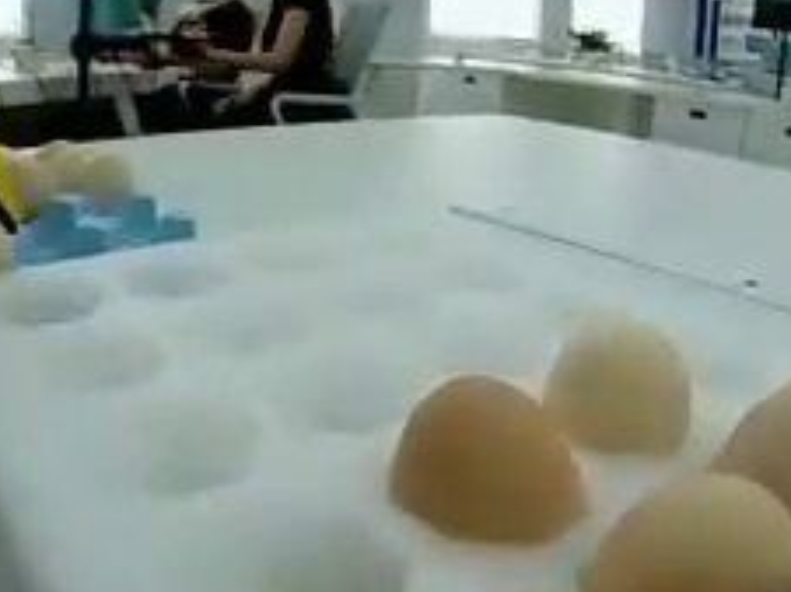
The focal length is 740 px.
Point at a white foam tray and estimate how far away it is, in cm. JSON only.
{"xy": [183, 415], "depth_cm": 18.2}
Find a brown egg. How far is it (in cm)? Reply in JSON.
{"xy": [481, 467], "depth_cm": 14.4}
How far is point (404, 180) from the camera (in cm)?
65.1
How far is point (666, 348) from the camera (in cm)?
18.6
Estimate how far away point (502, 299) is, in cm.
27.8
